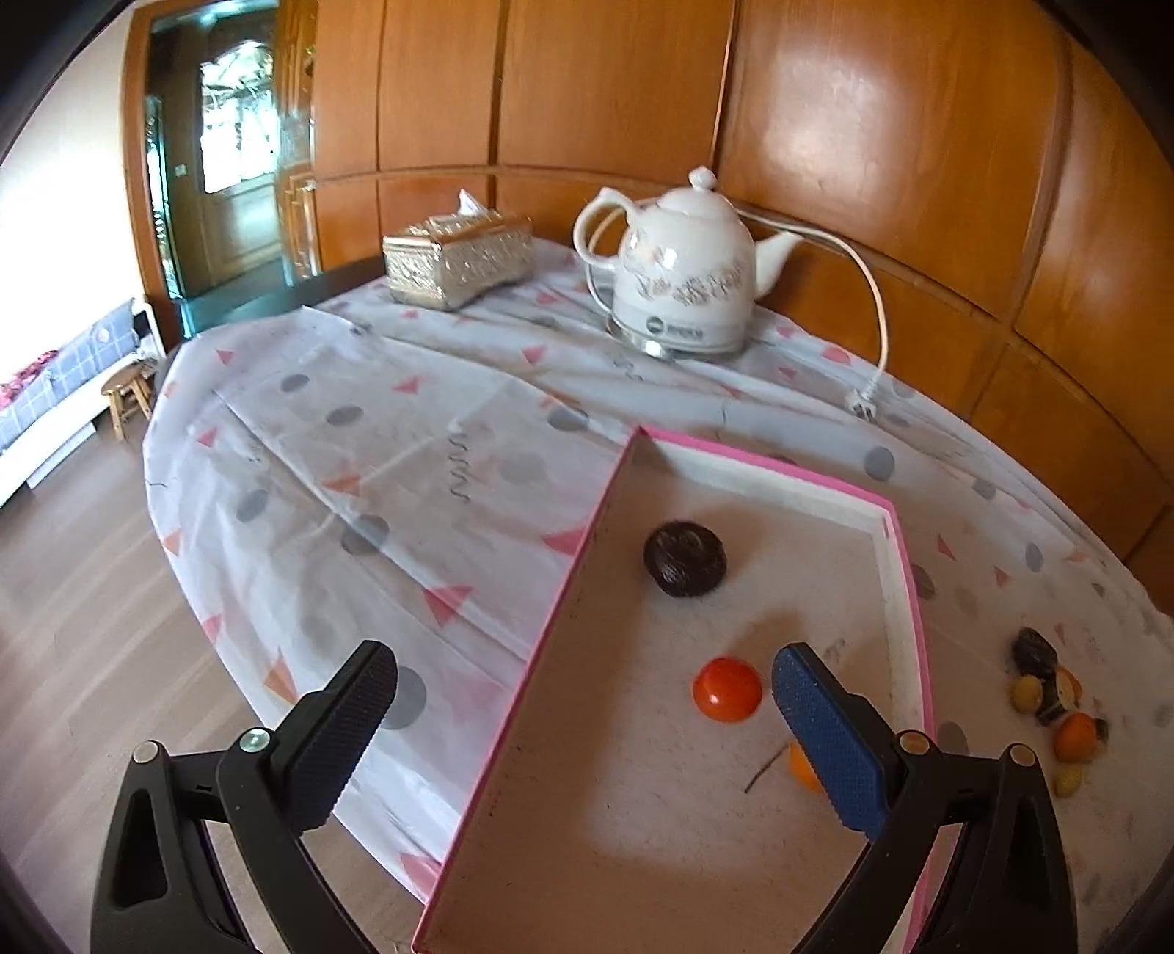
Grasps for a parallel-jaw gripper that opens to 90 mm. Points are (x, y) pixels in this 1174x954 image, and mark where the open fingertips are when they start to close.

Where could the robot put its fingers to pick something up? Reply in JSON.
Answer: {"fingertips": [[677, 661], [764, 735]]}

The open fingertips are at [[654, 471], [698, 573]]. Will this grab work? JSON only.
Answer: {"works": false, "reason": "finger_hits_object"}

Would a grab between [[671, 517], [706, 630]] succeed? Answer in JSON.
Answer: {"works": true}

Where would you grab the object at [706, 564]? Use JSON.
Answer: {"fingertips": [[622, 547], [738, 591]]}

